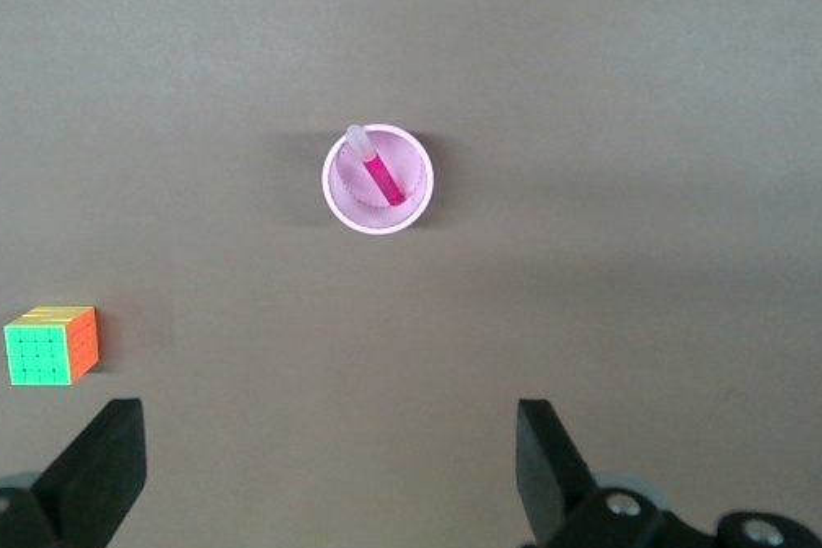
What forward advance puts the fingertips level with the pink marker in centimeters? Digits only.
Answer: 34.5
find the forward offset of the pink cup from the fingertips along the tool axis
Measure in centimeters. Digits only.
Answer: 44.8
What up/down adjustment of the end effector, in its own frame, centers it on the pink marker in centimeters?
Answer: up 8.2
